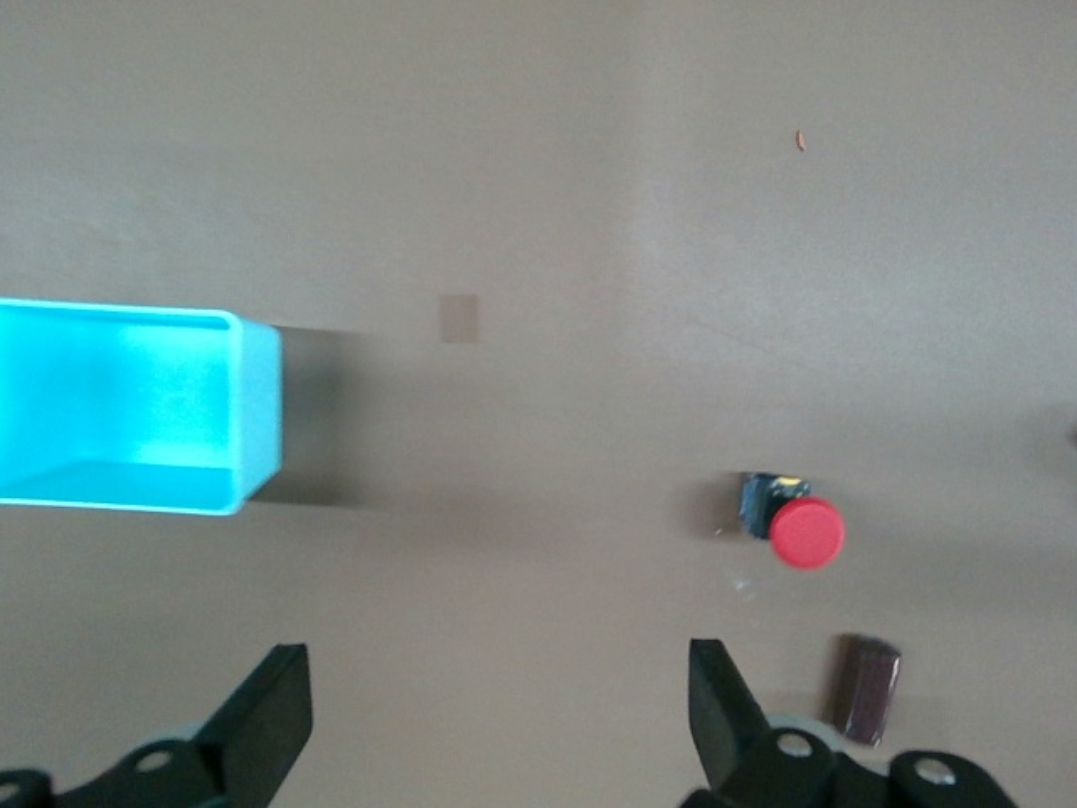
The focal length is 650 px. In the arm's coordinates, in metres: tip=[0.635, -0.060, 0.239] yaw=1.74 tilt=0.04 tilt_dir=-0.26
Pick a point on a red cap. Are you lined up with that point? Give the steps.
Red cap: at (810, 526)
Where the gripper would land: (534, 460)
Offset right in the image: about 0.145 m
Offset up in the image: about -0.023 m
Image right, in the arm's axes = (cos(yaw), sin(yaw)) = (cos(1.74), sin(1.74)) = (-0.168, 0.986)
Image up, in the arm's axes = (-sin(yaw), cos(yaw)) = (-0.986, -0.168)
Move = offset right * image right + offset up * image up = 0.145 * (-0.168, 0.986) + (-0.023) * (-0.986, -0.168) = (-0.002, 0.147) m
Goal = tip + move = (0.635, -0.060) + (-0.002, 0.147) = (0.633, 0.087) m
Length of the move = sqrt((-0.002)^2 + 0.147^2) = 0.147 m
Lined up (within 0.02 m)? 0.147 >= 0.02, so no
